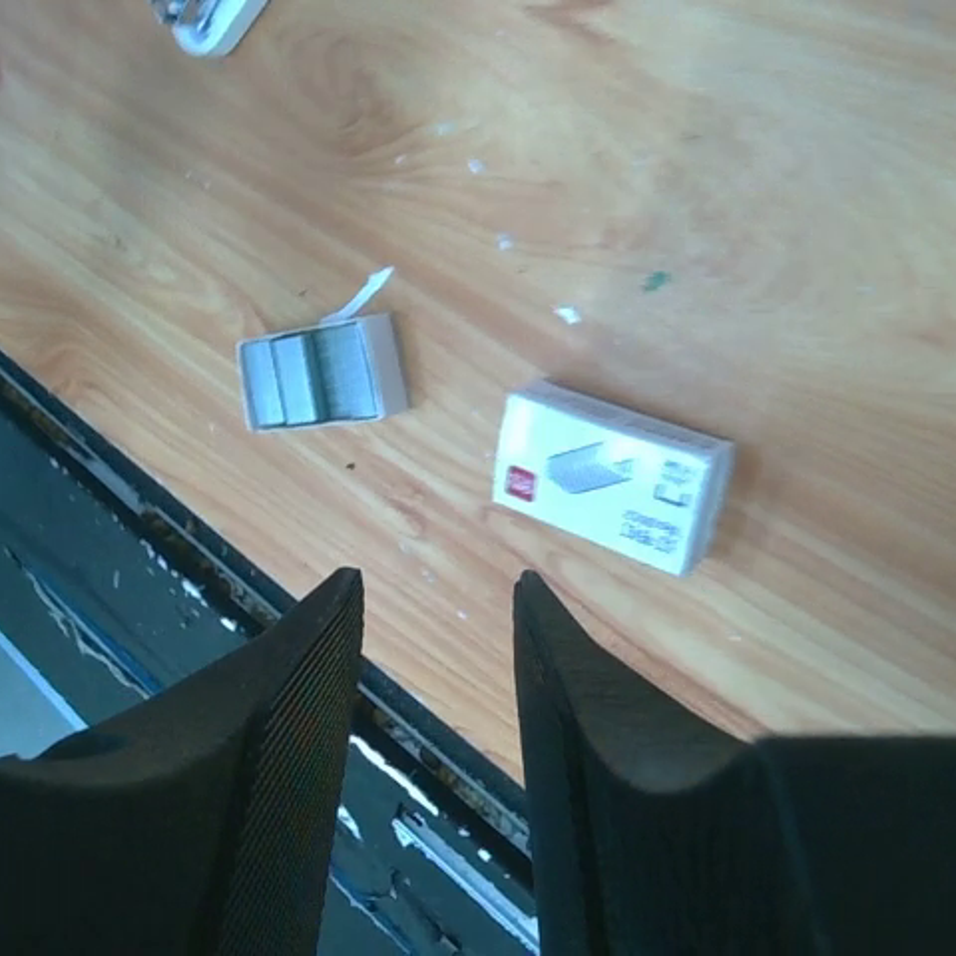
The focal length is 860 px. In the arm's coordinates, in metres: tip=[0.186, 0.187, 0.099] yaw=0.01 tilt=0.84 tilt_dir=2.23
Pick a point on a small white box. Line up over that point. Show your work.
Small white box: at (616, 477)
Going straight down, the gripper lands at: (607, 499)
Offset right in the image ≈ 0.002 m
Offset up in the image ≈ 0.006 m
Image right, in the arm's axes = (cos(yaw), sin(yaw)) = (cos(0.01), sin(0.01)) = (1.000, 0.010)
Image up, in the arm's axes = (-sin(yaw), cos(yaw)) = (-0.010, 1.000)
Move = offset right * image right + offset up * image up = 0.002 * (1.000, 0.010) + 0.006 * (-0.010, 1.000) = (0.002, 0.006) m
Target = tip + move = (0.186, 0.187) + (0.002, 0.006) = (0.188, 0.193) m
Distance to move = sqrt(0.002^2 + 0.006^2) = 0.006 m
Lined up before the move (within 0.02 m)? 0.006 < 0.02, so yes
